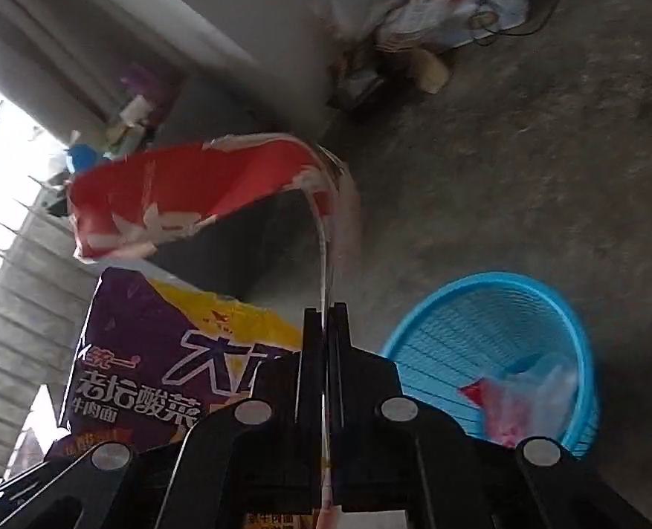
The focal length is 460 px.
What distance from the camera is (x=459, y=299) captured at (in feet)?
1.704

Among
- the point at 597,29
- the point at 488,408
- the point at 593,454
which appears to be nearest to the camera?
the point at 593,454

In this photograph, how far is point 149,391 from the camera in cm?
24.7

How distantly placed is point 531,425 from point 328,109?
107.9 centimetres

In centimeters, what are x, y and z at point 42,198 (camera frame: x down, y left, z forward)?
(-31.3, 151.6, 209.9)

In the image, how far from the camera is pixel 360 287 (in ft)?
3.061

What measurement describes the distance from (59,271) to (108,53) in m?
1.410

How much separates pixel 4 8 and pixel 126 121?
59.9 cm

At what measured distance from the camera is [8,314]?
6.755 feet

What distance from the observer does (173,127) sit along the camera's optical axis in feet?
3.793

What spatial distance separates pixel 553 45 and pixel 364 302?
2.234 ft

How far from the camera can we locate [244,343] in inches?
10.96

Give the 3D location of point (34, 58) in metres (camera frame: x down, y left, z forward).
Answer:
(-0.635, 0.943, 1.144)

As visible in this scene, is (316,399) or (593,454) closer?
(316,399)

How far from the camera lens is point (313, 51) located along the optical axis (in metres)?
1.276

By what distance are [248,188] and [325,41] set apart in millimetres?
1331

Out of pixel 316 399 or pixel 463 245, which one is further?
pixel 463 245

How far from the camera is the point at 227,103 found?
1302 millimetres

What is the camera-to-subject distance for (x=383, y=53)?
1.099 m

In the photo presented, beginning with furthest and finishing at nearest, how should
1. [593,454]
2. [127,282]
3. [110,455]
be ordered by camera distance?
[593,454], [127,282], [110,455]

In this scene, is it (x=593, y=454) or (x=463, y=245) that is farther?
(x=463, y=245)

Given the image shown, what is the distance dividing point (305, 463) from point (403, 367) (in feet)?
1.589

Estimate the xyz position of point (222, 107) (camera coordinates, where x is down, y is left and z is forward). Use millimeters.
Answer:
(-466, 311, 1289)
